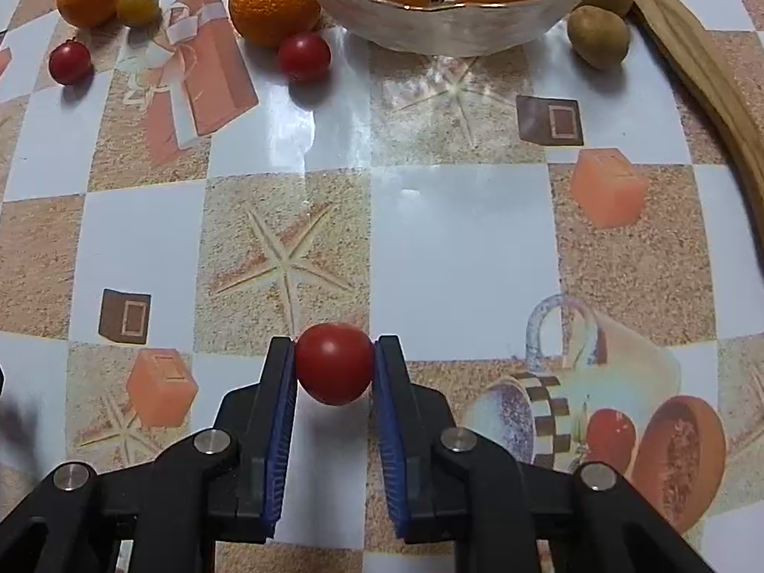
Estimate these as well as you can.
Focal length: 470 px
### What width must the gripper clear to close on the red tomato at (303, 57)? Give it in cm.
My estimate is 2.0 cm.

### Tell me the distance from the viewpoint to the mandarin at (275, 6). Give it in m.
It's roughly 0.160 m from the lens.

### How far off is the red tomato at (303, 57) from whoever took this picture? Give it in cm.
Looks like 16.3 cm.

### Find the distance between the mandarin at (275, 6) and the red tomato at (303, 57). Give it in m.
Estimated: 0.023 m.

